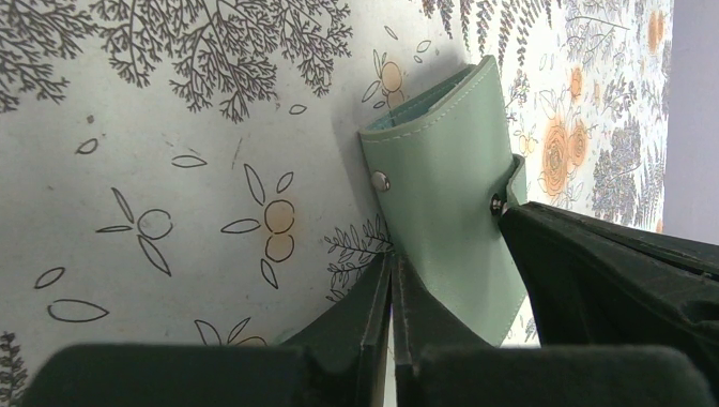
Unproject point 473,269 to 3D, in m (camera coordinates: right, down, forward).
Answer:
(0.043, 0.024, 0.168)

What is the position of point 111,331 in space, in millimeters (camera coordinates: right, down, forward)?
(-49, 25, 94)

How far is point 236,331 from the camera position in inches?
4.51

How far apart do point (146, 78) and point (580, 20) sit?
0.885 ft

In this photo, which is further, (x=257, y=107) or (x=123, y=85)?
(x=257, y=107)

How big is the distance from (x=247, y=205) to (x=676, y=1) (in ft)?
2.096

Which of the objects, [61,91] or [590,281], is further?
[590,281]

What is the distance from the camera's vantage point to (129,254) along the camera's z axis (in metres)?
0.096

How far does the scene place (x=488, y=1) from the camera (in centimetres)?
19.2

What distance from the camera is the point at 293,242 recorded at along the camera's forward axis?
0.125 meters

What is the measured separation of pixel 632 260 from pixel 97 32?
0.438ft

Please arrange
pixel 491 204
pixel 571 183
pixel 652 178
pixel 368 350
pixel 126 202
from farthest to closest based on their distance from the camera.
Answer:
1. pixel 652 178
2. pixel 571 183
3. pixel 491 204
4. pixel 126 202
5. pixel 368 350

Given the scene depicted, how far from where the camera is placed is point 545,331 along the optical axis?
0.153 meters

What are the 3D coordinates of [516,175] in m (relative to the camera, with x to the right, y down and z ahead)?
(0.063, -0.011, 0.179)

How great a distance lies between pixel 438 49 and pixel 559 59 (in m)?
0.124

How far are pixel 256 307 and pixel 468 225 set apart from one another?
0.260 ft

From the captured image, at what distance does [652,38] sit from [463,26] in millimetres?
360

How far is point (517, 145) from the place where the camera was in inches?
8.72

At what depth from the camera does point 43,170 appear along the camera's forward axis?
8.4 cm

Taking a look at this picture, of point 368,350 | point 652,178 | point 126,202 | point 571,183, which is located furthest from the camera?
point 652,178

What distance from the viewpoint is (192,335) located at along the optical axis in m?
0.106

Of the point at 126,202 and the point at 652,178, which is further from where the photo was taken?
the point at 652,178

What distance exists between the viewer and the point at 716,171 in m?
0.528
